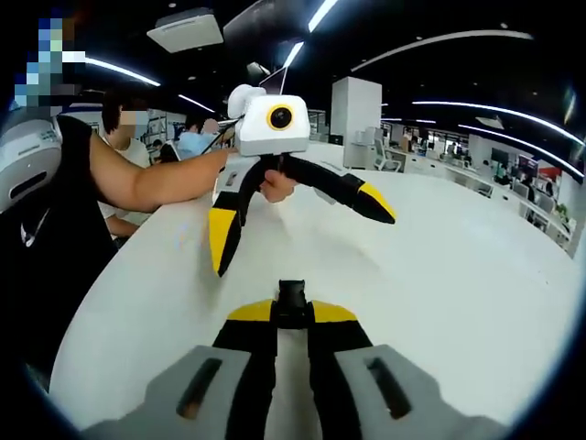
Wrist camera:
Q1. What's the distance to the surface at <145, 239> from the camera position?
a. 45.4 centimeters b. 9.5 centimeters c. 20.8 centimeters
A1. c

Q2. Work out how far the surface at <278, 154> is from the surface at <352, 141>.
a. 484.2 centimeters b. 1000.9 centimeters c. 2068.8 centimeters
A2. a

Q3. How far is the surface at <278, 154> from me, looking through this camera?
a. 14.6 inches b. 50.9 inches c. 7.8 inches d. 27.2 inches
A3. c

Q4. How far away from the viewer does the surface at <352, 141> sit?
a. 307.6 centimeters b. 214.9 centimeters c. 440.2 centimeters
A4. c

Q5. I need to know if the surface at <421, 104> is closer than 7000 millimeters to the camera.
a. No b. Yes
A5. b

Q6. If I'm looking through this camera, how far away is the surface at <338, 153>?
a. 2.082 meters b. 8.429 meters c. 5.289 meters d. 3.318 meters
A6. a

